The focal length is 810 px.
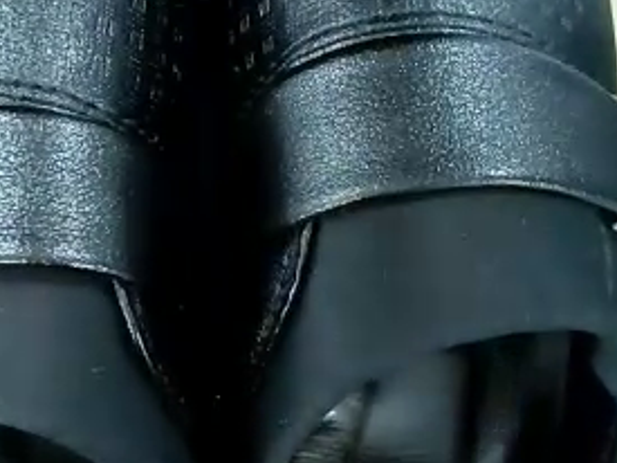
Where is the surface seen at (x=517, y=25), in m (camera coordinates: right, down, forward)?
(0.031, -0.030, 0.114)

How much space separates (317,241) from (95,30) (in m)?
0.042

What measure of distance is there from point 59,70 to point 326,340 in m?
0.050

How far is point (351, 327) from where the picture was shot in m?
0.100

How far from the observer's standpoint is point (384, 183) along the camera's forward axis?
0.103 m

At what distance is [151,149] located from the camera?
0.367ft

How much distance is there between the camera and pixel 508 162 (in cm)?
10.4

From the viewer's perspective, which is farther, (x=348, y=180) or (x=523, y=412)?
(x=523, y=412)

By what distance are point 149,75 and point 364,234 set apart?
0.039 m

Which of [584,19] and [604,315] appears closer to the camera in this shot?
[604,315]

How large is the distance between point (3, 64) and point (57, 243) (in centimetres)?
2.6

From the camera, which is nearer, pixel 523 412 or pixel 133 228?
pixel 133 228

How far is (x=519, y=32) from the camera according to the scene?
11.4 cm

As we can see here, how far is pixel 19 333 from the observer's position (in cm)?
9.3

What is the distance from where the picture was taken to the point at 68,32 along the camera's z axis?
10.6cm

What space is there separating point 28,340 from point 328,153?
45 millimetres

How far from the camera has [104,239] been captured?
10.0 centimetres

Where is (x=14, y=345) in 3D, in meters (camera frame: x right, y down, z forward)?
(-0.035, 0.014, 0.092)

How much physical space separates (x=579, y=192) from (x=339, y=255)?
1.33 inches

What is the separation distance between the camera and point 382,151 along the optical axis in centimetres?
10.4

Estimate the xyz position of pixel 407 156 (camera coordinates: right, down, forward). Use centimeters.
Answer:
(1.3, -1.0, 10.4)
